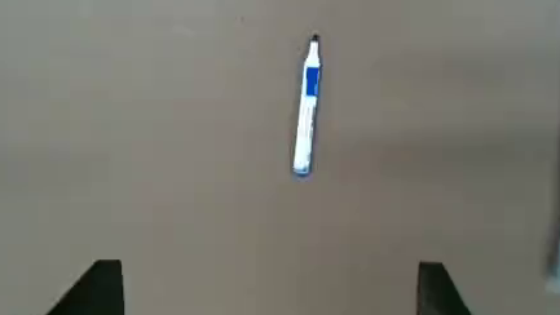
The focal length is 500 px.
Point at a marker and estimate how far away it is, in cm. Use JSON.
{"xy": [311, 87], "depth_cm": 48.0}
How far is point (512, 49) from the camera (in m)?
0.473
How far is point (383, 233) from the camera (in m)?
0.502
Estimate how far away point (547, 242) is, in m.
0.500
